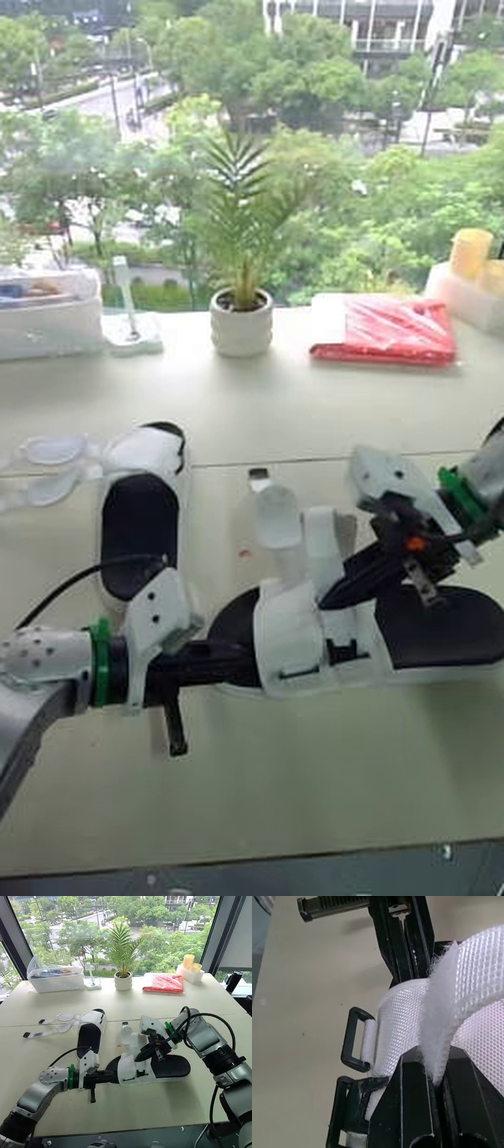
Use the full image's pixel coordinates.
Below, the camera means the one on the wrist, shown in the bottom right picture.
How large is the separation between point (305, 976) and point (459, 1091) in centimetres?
19.2

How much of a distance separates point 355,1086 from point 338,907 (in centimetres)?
11.5

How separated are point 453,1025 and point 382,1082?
6.3cm

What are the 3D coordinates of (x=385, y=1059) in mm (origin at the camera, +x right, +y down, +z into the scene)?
(3, 16, 131)

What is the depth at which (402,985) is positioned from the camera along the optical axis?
0.464 feet

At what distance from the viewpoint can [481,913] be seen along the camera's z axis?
21.2 cm

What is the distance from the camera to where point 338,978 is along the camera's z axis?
22.9 cm

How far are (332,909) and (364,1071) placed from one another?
108 millimetres

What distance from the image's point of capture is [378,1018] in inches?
5.88

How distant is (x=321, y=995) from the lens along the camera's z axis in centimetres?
22.8

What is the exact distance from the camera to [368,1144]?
0.207 feet

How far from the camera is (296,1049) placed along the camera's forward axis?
0.716 feet

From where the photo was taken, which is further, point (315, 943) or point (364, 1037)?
point (315, 943)

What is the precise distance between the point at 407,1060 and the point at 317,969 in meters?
0.169

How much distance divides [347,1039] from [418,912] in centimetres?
7.8

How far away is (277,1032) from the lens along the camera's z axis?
22.9cm

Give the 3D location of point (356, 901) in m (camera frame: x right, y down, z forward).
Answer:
(-0.012, -0.072, 0.190)

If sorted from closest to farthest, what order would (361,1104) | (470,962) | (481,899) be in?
(470,962)
(361,1104)
(481,899)

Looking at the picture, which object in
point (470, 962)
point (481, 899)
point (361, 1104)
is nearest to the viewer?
point (470, 962)

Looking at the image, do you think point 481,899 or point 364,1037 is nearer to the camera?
point 364,1037

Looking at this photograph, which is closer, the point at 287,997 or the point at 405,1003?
the point at 405,1003

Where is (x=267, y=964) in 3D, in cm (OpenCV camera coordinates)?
(-8.5, -4.5, 25.6)

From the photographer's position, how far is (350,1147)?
141 mm
